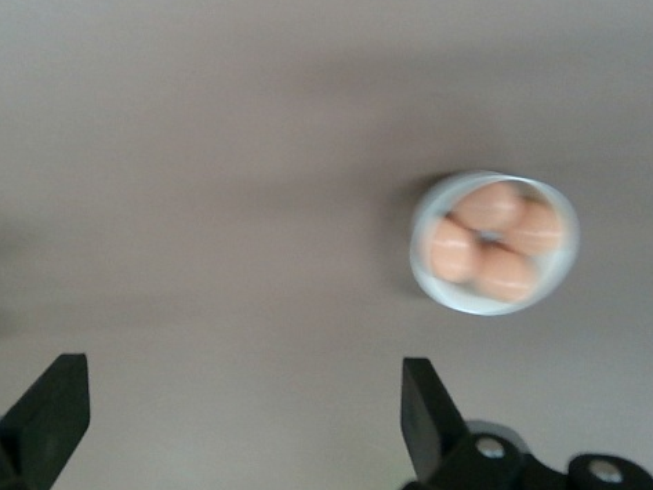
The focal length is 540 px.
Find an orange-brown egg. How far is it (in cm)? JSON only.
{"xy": [492, 207], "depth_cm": 39.3}
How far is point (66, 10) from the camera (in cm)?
38.2
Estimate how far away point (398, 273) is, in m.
0.466
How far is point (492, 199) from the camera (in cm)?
39.2
